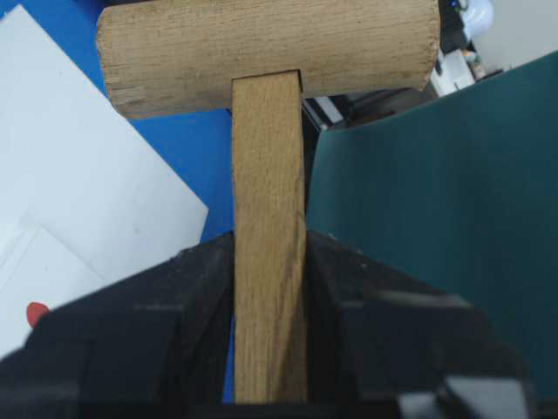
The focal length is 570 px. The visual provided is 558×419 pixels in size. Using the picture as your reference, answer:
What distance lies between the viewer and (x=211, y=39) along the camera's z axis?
15.1cm

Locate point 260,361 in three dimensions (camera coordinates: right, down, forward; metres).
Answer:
(-0.003, 0.032, 0.124)

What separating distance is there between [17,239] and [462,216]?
0.33m

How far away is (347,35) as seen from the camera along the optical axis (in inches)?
5.82

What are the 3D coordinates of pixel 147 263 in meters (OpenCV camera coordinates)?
(-0.098, 0.035, 0.437)

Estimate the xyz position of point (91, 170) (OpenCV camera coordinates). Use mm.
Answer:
(-138, -35, 426)

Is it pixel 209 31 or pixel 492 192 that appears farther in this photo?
pixel 492 192

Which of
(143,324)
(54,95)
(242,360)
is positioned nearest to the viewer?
(143,324)

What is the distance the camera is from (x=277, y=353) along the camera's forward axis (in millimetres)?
125

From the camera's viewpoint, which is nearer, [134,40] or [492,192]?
[134,40]

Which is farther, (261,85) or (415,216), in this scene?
(415,216)

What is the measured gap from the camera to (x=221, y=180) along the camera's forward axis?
581 millimetres

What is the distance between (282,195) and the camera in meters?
0.14

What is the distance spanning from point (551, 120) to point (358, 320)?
18.37 inches

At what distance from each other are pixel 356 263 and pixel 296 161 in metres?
0.04

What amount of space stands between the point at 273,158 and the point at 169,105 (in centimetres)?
3.8

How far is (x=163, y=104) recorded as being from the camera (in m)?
0.16

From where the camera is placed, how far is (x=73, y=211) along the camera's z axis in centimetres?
39.5

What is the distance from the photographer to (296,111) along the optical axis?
0.14 m

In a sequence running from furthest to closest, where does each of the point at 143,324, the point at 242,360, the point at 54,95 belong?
the point at 54,95 > the point at 242,360 > the point at 143,324

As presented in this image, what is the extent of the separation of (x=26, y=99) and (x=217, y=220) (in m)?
0.21

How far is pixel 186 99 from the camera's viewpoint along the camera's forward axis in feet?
0.51

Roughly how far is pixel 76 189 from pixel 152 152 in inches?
4.20
